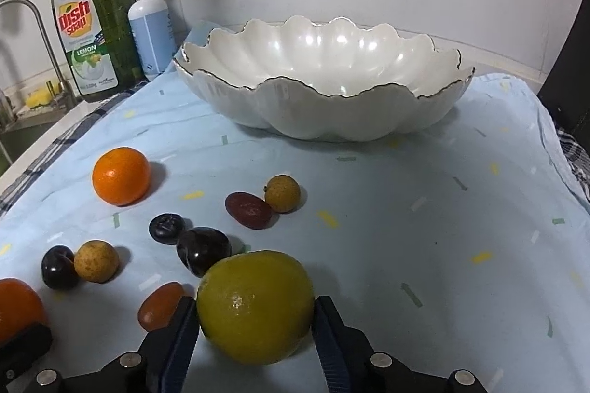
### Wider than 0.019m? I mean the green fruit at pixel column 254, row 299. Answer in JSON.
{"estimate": true}

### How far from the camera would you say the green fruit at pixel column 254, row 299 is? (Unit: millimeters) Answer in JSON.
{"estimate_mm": 100}

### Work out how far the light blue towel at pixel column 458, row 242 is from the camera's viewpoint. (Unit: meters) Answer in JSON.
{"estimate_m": 0.147}

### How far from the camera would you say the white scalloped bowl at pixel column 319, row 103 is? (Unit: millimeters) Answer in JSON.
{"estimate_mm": 164}

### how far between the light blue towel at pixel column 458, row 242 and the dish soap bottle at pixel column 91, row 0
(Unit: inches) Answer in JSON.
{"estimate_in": 19.0}

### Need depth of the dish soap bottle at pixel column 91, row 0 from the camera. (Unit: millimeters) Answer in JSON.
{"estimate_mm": 274}

